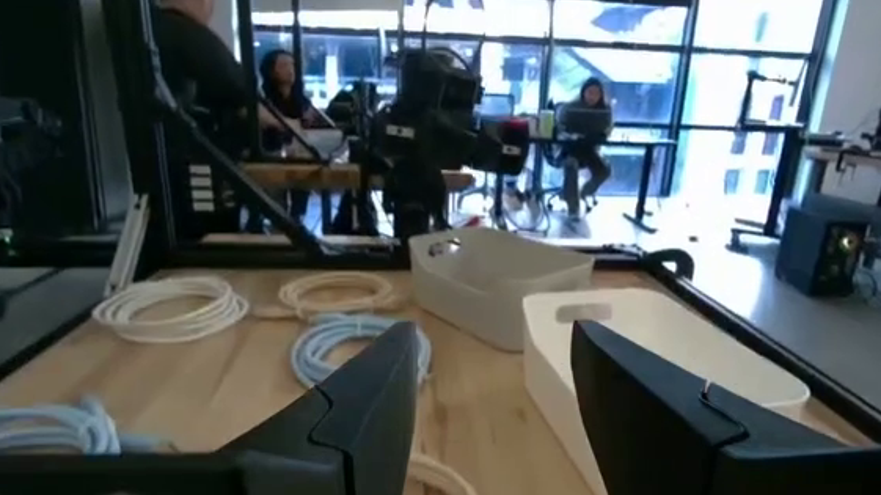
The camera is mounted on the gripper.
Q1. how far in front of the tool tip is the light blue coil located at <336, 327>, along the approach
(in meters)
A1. 0.370

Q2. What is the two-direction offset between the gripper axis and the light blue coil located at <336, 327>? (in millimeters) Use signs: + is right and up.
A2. -134, -192

